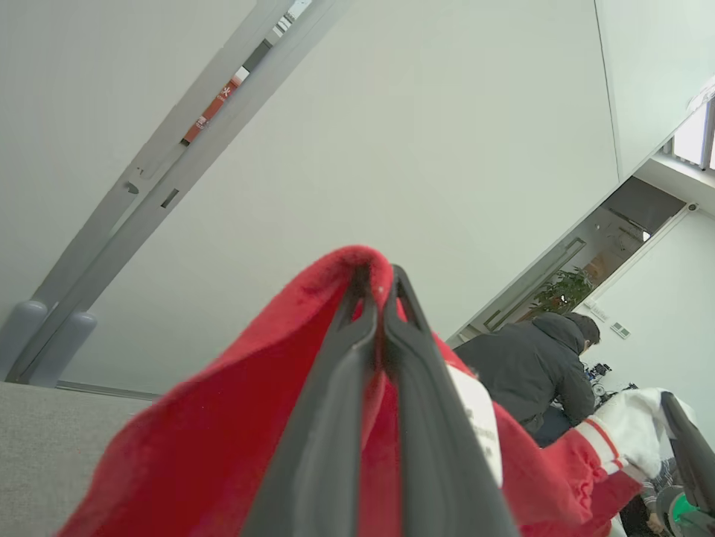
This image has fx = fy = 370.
In three-dimensional space, how far apart are the spot at pixel column 388, row 155 and the spot at pixel column 58, row 443?
Answer:
23.1 inches
Quick one: the spot at pixel column 360, row 215 nearer the lens than the spot at pixel column 449, row 21?
Answer:
Nope
Camera distance of the spot at pixel column 58, row 443?
Answer:
12.3 inches
The spot at pixel column 449, row 21 and the spot at pixel column 133, row 174: distance?
Answer:
20.4 inches
